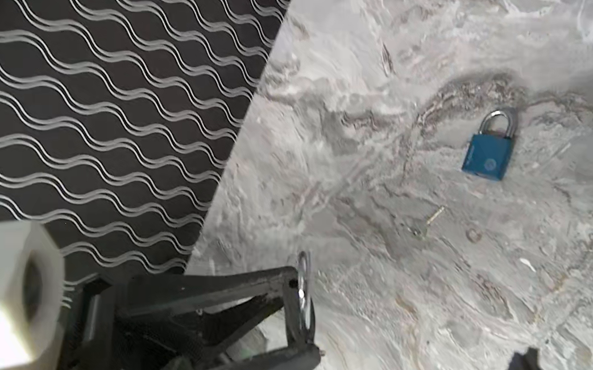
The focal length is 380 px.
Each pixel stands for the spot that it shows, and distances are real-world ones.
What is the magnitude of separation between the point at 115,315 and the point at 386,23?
1.459 ft

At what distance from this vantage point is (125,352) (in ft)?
0.59

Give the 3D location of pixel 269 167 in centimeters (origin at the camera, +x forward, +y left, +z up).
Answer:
(59.3, 3.6, 2.7)

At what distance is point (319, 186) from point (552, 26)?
30.7cm

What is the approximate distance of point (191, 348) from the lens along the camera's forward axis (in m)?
0.21

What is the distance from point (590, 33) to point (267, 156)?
44.0 cm

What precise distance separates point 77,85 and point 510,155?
23.33 inches

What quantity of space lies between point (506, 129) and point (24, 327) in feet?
1.15

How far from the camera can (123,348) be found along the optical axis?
0.18 metres

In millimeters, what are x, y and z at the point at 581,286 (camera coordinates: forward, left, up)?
(256, -209, -70)

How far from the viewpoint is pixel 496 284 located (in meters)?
0.30

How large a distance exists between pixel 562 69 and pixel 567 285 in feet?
0.57

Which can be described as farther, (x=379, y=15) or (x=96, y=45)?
(x=96, y=45)

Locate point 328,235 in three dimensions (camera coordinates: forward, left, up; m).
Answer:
(0.464, -0.041, -0.056)

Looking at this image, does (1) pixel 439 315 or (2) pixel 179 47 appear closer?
(1) pixel 439 315

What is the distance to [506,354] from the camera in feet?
0.93

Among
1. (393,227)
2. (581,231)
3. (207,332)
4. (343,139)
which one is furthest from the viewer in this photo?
(343,139)

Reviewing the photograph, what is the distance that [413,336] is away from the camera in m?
0.35

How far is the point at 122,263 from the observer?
2.293 feet

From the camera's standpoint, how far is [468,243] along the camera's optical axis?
0.33m

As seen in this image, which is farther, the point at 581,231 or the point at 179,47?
the point at 179,47

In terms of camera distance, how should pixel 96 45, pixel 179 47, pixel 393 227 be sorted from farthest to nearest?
1. pixel 179 47
2. pixel 96 45
3. pixel 393 227

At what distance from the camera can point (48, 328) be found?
13.6 centimetres
